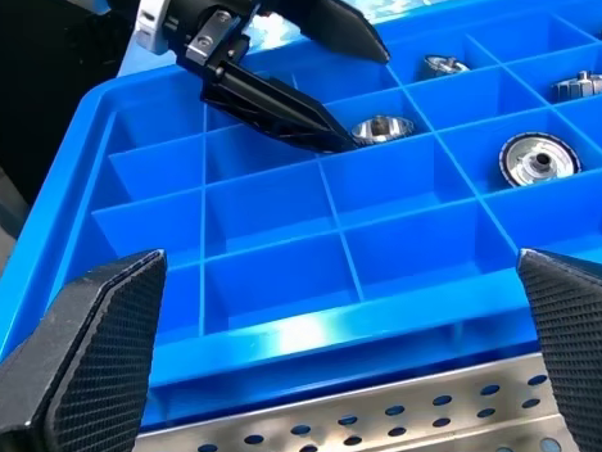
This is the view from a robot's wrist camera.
Is point 462,175 set back farther from the camera than point 318,91? Return a boolean.
=> false
Along the viewing direction, how far away is point 416,298 in cm? Roughly is fine. Just the number.
=> 15
For this image, determine the depth of point 452,391. Answer in cm. Roughly is fine. Just the number.
=> 15
What is the distance between the camera and point 556,163 in cm? Roughly is fine. Just the number.
=> 22
How much farther away does point 144,95 sit than point 469,284 in cm? Roughly is fine. Just the number.
=> 15
Measure how far point 556,163 and point 144,95 are from each other. Answer in cm. Roughly is fine. Just the number.
=> 22
Point 318,91 and point 469,284: distance in cm? Roughly is fine. Just the number.
=> 19
